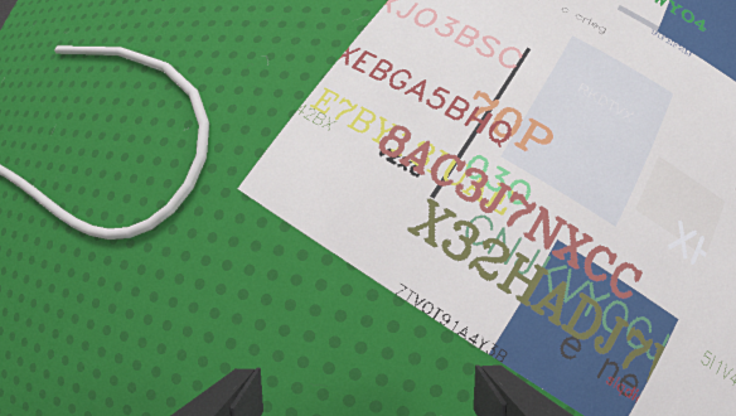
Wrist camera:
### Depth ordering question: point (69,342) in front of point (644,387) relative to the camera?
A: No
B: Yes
A

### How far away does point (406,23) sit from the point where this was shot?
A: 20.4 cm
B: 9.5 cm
A

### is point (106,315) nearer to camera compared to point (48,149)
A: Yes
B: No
A

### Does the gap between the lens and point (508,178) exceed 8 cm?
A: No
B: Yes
B

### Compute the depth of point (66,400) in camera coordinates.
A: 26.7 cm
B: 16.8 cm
B

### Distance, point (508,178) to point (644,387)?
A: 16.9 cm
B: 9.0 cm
B

